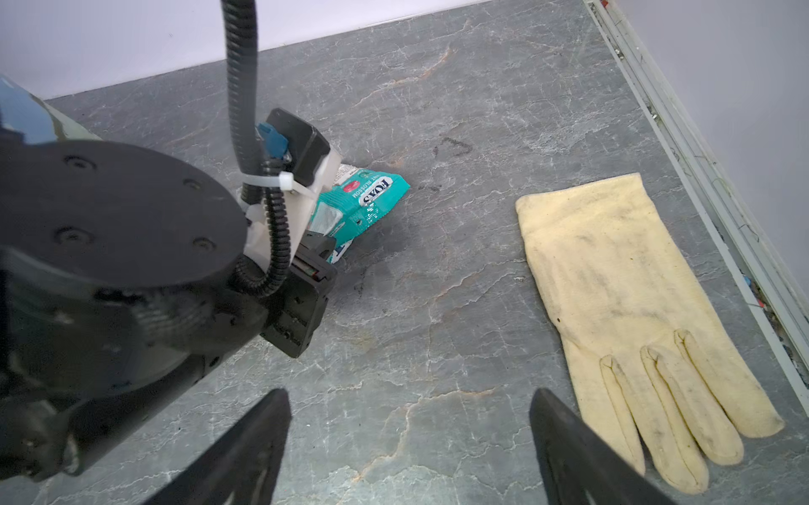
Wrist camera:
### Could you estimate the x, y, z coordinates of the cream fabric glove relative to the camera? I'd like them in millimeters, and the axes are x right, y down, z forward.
(203, 92, 233)

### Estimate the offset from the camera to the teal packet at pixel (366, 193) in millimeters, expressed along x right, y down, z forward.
(-44, -48, 295)

